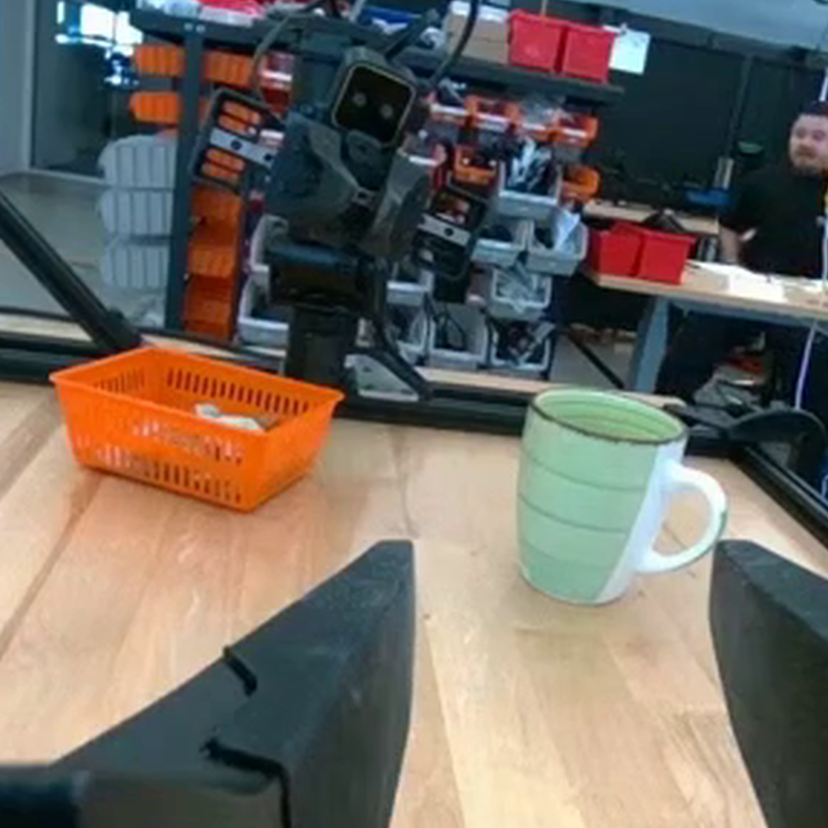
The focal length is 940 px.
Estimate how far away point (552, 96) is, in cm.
222.1
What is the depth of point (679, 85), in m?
4.409
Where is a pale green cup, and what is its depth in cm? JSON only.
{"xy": [601, 442], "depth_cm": 47.5}
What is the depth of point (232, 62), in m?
2.591
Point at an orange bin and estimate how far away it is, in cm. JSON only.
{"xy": [139, 437], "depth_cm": 55.0}
